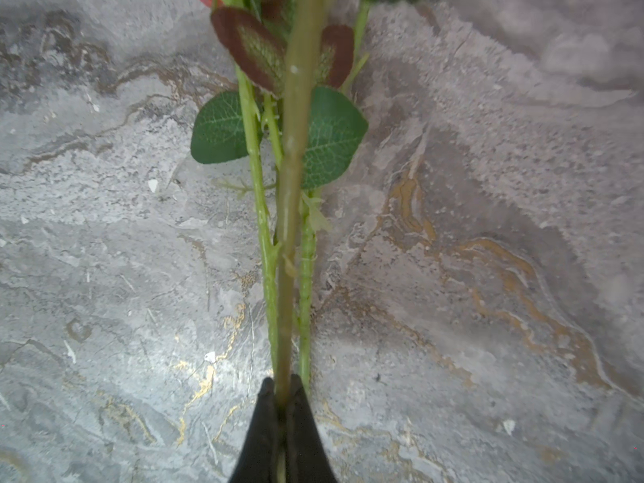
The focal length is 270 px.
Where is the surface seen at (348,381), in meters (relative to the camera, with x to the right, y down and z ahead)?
(0.012, 0.064, 0.136)

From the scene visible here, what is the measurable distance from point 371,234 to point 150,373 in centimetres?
13.4

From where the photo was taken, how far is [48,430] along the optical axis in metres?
0.14

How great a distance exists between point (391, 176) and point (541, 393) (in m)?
0.11

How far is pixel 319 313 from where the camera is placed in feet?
0.44

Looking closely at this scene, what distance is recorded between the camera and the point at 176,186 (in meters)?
0.13

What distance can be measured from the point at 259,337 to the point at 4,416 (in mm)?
164

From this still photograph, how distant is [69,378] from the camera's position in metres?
0.13

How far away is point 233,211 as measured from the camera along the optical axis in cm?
12.8

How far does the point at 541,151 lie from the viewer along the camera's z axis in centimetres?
13.0

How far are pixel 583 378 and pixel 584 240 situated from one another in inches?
2.25

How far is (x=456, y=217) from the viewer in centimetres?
13.1

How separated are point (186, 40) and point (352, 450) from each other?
0.671 ft

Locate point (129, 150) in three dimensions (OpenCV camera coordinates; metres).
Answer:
(-0.098, -0.043, 0.124)

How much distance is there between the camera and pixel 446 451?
0.460 ft

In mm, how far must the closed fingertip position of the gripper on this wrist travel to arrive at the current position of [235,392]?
57

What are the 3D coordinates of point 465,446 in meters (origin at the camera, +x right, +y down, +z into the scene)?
(0.066, 0.091, 0.140)

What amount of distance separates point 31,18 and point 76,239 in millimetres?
109

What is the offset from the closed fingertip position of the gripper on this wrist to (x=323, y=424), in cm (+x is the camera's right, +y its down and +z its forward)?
(1.3, 3.6, 4.3)

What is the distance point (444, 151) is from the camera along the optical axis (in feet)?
0.42

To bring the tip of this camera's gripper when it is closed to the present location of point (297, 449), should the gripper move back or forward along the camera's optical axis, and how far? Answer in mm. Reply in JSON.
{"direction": "back", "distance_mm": 31}

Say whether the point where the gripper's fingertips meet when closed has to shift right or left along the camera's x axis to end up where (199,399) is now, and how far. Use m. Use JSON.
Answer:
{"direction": "left", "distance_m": 0.052}
